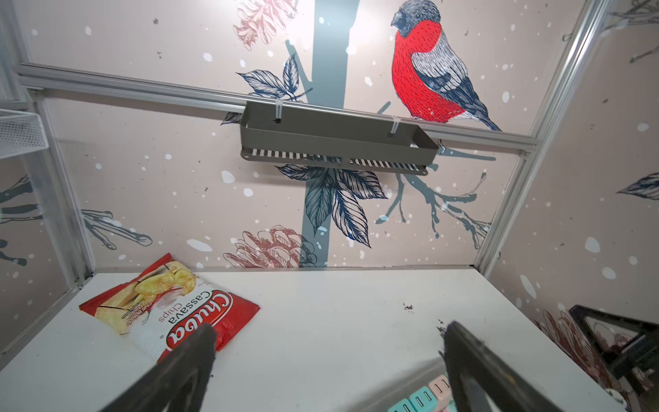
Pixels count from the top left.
Of pixel <272, 84> and pixel <258, 146>, the one nearer the lens is pixel <258, 146>.
Between pixel <299, 389> and pixel <534, 114>, the one lying at greater depth is pixel <534, 114>.
As far as I can tell, pixel <384, 87> is 58.0 cm from the camera.
The real-world distance between pixel <258, 146> and pixel <299, 389> is approximately 41.1 cm.
